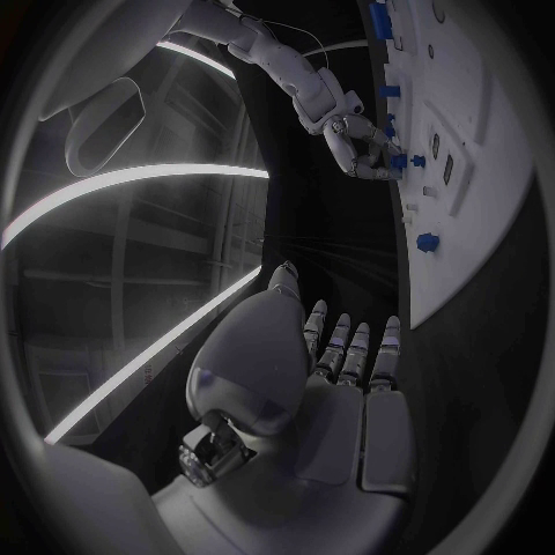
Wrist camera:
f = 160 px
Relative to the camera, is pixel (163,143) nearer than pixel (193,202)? Yes
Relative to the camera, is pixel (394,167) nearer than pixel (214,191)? Yes
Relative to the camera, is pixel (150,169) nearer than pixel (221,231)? Yes
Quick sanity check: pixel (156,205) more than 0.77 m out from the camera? Yes
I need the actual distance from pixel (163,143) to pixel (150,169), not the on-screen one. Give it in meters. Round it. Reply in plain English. The distance of pixel (163,143) from pixel (150,169) is about 0.8 m.
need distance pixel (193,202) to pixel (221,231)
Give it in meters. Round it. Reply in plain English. The straight-line distance between pixel (193,202) and pixel (221,231) is 0.6 m.
